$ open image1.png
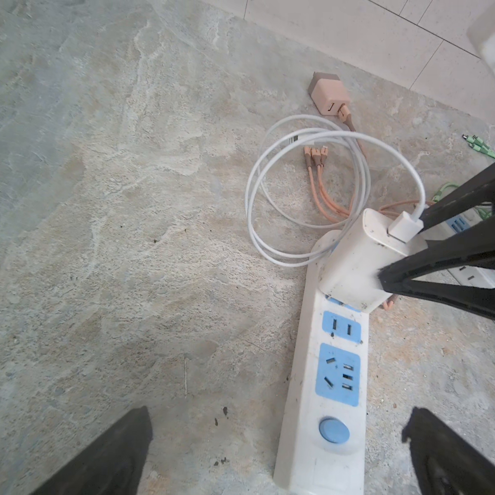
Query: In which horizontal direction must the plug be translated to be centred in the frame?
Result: left
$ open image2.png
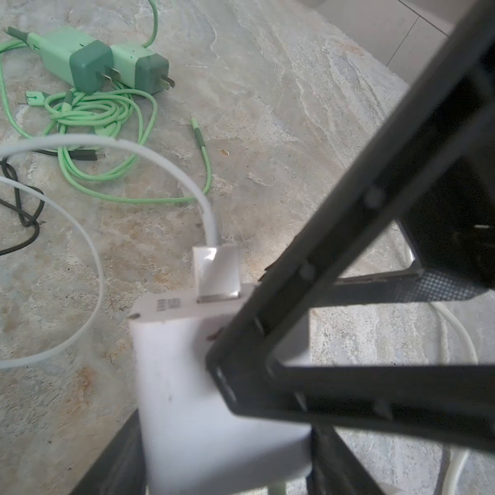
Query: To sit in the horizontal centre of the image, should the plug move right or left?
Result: right
